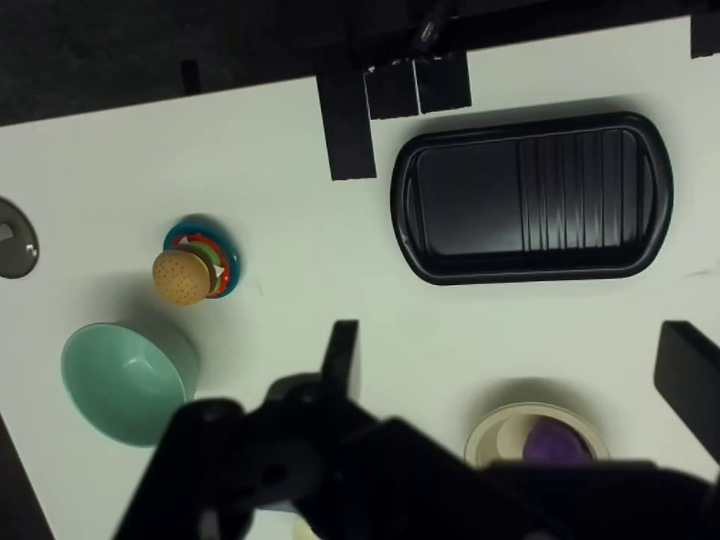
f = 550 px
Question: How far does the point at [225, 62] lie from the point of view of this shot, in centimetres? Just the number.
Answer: 138

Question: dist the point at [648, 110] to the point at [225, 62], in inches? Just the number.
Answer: 45

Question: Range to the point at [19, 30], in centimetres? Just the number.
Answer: 151

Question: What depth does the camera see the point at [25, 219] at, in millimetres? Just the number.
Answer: 724

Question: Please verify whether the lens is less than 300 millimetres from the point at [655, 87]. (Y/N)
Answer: N.

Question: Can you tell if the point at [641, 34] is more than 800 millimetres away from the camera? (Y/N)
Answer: N.

